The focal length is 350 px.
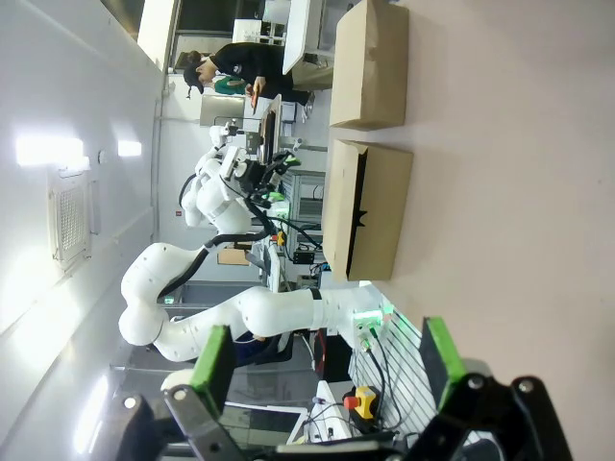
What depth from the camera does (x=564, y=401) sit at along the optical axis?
0.239m

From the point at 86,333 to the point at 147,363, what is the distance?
108.4 centimetres

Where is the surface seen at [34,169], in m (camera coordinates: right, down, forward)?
(-1.975, -0.484, 1.907)

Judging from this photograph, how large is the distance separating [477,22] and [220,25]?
17.642 feet

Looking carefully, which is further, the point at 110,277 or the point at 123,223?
the point at 123,223

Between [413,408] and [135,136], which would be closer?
[413,408]

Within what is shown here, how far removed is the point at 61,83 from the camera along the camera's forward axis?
209.2cm

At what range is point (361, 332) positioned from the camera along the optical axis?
922 mm

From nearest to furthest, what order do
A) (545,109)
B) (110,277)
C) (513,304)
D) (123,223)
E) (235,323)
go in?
(545,109), (513,304), (235,323), (110,277), (123,223)

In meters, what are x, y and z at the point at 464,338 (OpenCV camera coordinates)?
(0.207, 0.135, 0.410)

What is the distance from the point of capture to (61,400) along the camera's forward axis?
2.180 meters

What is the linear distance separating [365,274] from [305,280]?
7.037 feet

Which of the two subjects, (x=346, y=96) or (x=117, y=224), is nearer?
(x=346, y=96)

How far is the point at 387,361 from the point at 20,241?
93.74 inches

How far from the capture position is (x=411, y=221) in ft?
1.832

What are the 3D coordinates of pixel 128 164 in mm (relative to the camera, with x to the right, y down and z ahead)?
(-2310, -925, 3974)

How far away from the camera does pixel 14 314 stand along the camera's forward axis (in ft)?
5.464

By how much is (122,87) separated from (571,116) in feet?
14.334

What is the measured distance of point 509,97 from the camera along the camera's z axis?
0.332 metres

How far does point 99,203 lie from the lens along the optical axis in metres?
3.167

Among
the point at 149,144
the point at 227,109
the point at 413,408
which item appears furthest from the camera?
the point at 227,109

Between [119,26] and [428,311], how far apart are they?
4.220 meters

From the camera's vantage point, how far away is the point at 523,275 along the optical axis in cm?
31.9
